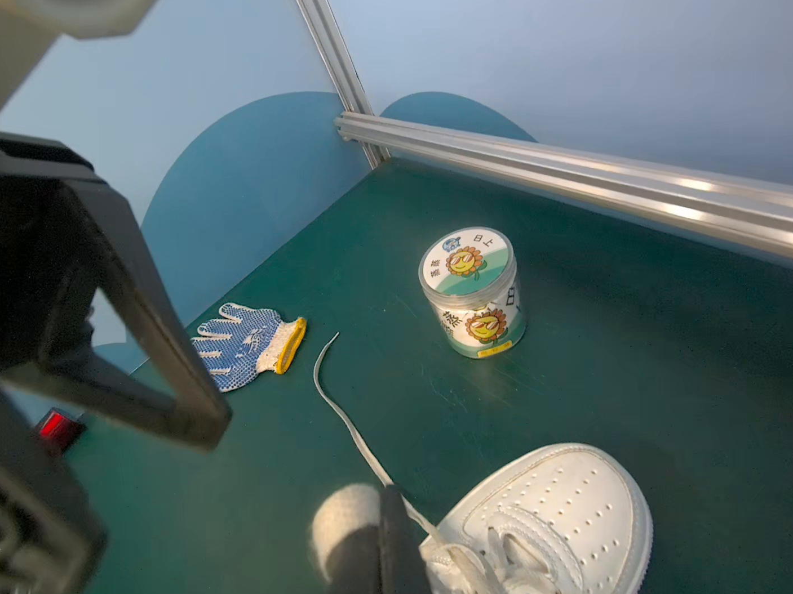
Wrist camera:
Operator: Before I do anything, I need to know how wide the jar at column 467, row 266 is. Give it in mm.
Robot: 73
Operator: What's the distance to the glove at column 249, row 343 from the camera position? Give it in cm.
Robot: 51.8
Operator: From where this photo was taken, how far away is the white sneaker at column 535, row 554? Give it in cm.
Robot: 19.6
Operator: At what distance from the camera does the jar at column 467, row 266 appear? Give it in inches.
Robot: 12.8
